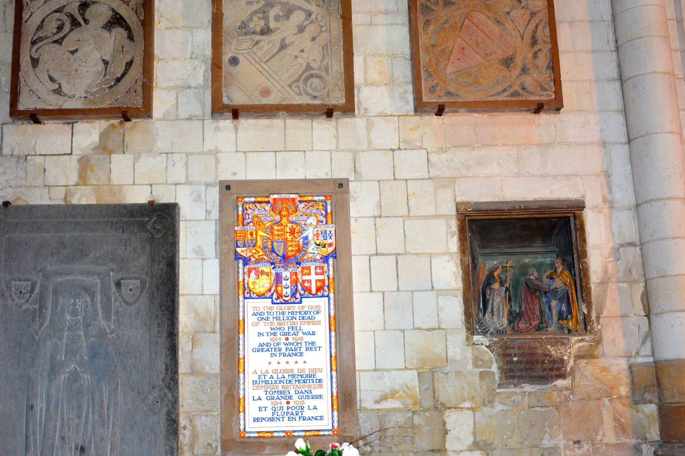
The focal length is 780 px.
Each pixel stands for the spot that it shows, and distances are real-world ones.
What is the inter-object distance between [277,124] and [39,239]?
6.40ft

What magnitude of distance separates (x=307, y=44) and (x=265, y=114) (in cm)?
65

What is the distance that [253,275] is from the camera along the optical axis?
5624 millimetres

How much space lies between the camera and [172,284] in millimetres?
5588

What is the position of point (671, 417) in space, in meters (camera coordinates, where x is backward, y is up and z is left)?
(-5.57, -1.32, -2.29)

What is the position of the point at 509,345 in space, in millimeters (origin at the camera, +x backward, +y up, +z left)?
(-5730, -853, -1206)

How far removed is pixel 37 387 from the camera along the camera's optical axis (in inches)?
211

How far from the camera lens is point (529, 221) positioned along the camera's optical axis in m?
6.04

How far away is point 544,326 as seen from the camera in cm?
586

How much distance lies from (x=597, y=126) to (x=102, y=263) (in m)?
3.90

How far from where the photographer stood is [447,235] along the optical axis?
5.86 metres

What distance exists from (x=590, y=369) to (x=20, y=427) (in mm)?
4058

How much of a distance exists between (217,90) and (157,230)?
1.14 m

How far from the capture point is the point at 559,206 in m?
5.93

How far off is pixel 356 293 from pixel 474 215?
1068 mm

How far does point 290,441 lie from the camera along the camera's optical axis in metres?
5.42

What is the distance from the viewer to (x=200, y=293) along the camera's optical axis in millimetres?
5599

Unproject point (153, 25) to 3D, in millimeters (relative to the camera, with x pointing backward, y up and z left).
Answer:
(-5925, 1565, 1456)
